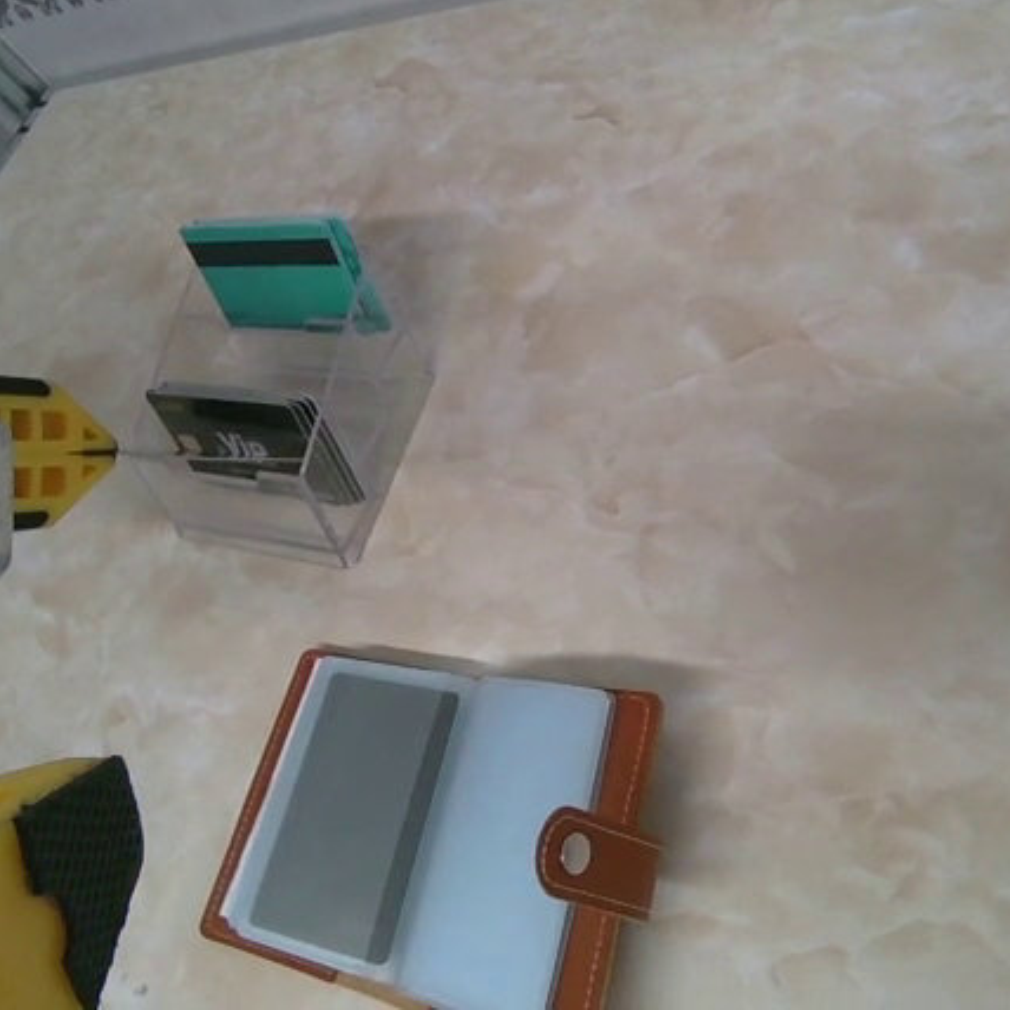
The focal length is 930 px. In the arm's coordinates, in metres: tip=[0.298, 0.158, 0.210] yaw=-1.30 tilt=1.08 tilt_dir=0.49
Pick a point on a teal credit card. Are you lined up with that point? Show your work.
Teal credit card: pixel (286, 272)
Spot straight below the gripper: (865, 961)
Gap right in the picture ≈ -0.188 m
Gap up in the picture ≈ 0.260 m
Picture right, in the arm's axes = (cos(yaw), sin(yaw)) = (cos(-1.30), sin(-1.30)) = (0.267, -0.964)
Picture up, in the arm's axes = (-sin(yaw), cos(yaw)) = (0.964, 0.267)
Move = gap right · picture right + gap up · picture up = -0.188 · (0.267, -0.964) + 0.260 · (0.964, 0.267) = (0.200, 0.251) m
New position = tip + move = (0.298, 0.158) + (0.200, 0.251) = (0.498, 0.409) m
Distance to move = √(0.200² + 0.251²) = 0.321 m
Lined up (within 0.02 m)? 0.321 ≥ 0.02, so no
